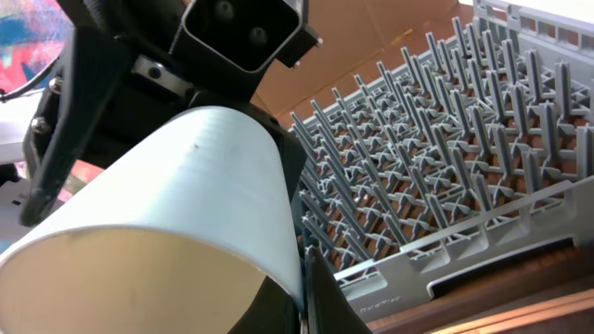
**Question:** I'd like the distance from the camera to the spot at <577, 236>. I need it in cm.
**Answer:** It's 29.2 centimeters away.

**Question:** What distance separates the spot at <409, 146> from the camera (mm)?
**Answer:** 504 millimeters, roughly.

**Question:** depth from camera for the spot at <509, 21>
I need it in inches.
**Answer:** The depth is 19.9 inches.

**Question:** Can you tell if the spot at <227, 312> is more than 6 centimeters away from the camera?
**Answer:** Yes.

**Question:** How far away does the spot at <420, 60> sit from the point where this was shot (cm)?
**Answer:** About 66.2 centimeters.

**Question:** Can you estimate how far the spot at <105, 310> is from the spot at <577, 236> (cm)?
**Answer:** Straight line: 39.1 centimeters.

